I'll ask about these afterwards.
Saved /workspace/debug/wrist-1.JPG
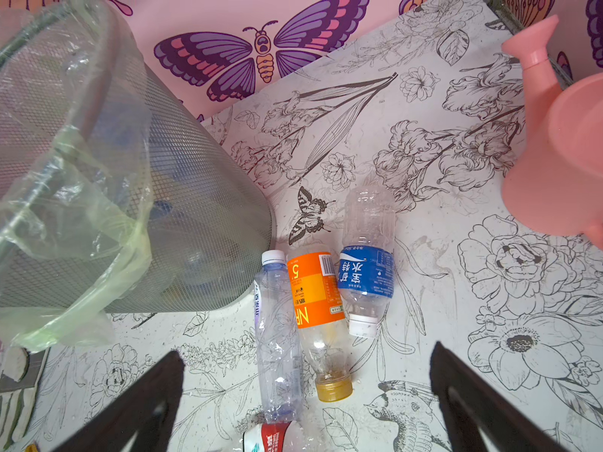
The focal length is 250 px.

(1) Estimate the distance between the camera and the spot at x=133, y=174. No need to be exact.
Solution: 17 cm
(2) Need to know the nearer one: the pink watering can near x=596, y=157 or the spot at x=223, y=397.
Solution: The pink watering can near x=596, y=157
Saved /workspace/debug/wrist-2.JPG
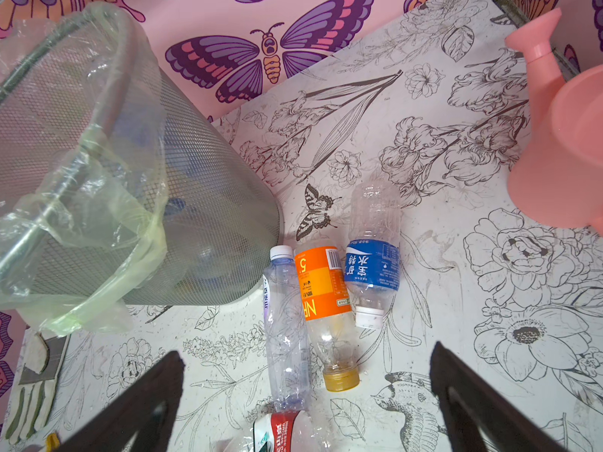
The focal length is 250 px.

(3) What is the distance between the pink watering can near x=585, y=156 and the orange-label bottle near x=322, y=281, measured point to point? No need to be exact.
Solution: 25 cm
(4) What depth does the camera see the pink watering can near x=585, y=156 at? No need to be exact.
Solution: 19 cm
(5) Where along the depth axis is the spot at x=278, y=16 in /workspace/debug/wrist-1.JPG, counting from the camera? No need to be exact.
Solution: 43 cm
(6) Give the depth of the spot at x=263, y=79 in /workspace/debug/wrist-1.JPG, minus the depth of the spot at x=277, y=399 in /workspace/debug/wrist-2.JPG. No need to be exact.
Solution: 21 cm
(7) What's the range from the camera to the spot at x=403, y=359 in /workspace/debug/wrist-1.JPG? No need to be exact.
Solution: 29 cm
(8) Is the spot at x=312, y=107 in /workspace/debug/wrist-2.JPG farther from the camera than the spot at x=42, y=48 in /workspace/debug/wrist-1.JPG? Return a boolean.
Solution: True
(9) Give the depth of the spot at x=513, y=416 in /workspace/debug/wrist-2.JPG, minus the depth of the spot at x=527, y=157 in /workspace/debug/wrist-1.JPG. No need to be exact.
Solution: -18 cm
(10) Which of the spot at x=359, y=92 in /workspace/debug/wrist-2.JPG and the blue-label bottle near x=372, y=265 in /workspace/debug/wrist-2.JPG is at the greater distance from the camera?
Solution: The spot at x=359, y=92 in /workspace/debug/wrist-2.JPG
